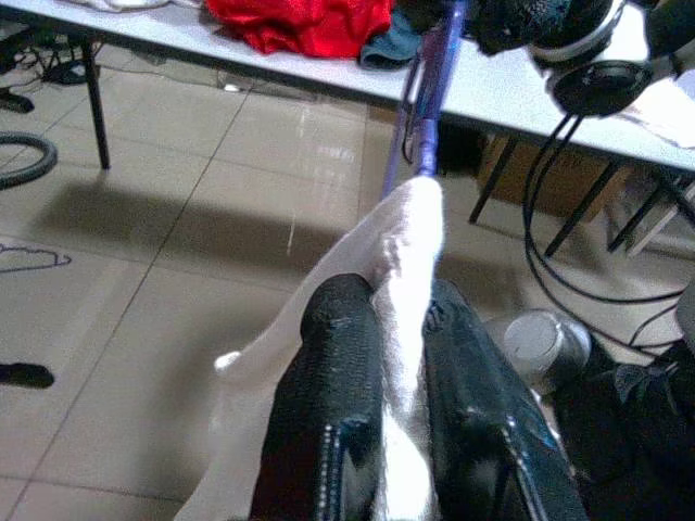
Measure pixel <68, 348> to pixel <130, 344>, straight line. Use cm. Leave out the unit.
12.2
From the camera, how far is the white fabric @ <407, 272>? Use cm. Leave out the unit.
7.8
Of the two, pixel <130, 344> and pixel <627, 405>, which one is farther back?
pixel <130, 344>
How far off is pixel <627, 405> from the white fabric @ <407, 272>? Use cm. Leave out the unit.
30.4
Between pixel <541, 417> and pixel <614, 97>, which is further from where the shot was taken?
pixel <614, 97>
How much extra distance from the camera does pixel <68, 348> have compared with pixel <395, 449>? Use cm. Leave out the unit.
88.7
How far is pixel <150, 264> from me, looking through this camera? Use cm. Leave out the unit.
115.8
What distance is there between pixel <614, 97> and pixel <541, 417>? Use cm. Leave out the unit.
32.7
